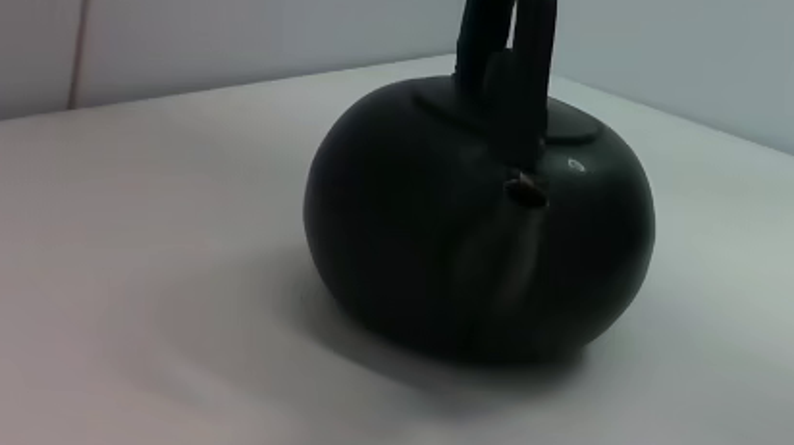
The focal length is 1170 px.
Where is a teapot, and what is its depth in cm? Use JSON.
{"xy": [478, 210], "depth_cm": 38.1}
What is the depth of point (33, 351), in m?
0.366
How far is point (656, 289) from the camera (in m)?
0.537
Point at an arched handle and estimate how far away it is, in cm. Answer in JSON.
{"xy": [505, 79], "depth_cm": 39.3}
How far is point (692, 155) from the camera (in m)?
0.791
